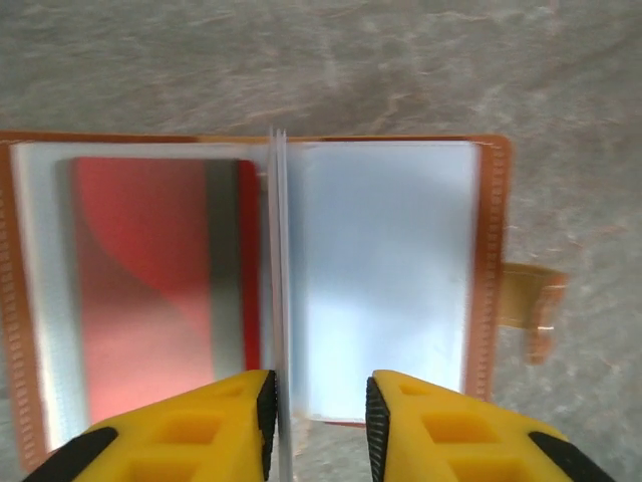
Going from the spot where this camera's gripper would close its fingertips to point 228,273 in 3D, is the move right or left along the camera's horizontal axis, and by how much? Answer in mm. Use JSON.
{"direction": "left", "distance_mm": 32}

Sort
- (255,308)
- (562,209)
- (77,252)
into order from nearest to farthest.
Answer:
(77,252) → (255,308) → (562,209)

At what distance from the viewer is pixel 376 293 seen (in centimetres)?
13.0

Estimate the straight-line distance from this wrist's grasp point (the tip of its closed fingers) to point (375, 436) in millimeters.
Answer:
17

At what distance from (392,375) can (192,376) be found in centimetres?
8.3

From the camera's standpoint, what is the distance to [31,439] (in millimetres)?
125

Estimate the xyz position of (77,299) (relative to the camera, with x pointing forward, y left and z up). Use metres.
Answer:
(0.124, 0.075, -0.018)

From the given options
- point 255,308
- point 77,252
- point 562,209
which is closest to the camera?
point 77,252

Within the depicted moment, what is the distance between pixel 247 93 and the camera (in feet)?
0.437

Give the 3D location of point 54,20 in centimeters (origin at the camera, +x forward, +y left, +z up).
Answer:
(11.2, 7.5, 6.3)

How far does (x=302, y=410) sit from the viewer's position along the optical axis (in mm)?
141

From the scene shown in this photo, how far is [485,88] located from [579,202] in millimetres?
80

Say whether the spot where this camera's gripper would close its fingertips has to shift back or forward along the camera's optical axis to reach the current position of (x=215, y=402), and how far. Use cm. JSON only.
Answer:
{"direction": "back", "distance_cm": 2.1}

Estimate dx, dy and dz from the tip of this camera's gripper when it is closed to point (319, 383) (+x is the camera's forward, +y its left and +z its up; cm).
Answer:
(4.5, 0.0, -1.5)

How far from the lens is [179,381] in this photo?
0.452 ft

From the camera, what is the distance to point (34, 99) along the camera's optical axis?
11.3 cm

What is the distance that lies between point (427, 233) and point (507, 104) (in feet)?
0.281

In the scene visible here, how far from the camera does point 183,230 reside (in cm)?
12.9

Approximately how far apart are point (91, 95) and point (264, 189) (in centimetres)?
5.9

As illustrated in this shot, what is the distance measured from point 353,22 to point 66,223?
11.8 centimetres

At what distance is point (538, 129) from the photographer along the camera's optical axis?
17.8cm

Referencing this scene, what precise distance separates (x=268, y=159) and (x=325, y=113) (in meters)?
0.030

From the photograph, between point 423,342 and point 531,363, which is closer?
point 423,342

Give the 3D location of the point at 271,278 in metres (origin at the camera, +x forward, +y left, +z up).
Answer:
(0.139, 0.016, -0.013)

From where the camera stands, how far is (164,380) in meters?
0.136
